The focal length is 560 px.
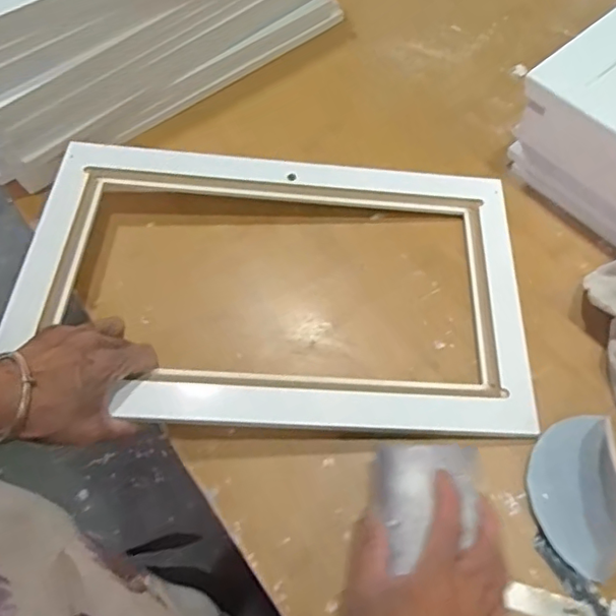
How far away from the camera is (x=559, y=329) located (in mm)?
483

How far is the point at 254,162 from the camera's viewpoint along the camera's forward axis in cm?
53.5

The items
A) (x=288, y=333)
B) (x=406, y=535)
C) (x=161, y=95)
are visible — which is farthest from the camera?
(x=161, y=95)

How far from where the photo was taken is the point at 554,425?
17.64 inches

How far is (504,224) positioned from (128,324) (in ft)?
1.181

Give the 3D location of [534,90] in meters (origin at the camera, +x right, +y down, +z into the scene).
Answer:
(0.209, -0.200, 0.484)

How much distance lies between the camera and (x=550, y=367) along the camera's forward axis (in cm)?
46.9

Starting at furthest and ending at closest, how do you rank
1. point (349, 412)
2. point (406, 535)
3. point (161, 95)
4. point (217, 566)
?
1. point (217, 566)
2. point (161, 95)
3. point (349, 412)
4. point (406, 535)

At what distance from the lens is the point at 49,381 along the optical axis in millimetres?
407

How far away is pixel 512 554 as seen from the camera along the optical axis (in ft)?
1.356

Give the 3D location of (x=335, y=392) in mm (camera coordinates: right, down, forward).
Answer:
(24, 65, 451)

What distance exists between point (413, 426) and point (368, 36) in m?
0.479

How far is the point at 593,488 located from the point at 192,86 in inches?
21.50

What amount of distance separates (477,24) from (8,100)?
52.5 cm

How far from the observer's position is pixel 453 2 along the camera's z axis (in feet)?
2.221

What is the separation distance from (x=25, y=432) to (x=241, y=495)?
0.515 ft

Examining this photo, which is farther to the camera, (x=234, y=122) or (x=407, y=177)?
(x=234, y=122)

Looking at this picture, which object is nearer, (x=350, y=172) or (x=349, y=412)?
(x=349, y=412)

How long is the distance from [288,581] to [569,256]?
365mm

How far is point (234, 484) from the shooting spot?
1.503ft

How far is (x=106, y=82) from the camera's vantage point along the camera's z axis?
0.547 meters

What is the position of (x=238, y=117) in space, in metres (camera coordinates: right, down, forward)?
(-0.075, -0.211, 0.613)

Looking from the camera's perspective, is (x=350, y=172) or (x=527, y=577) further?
(x=350, y=172)
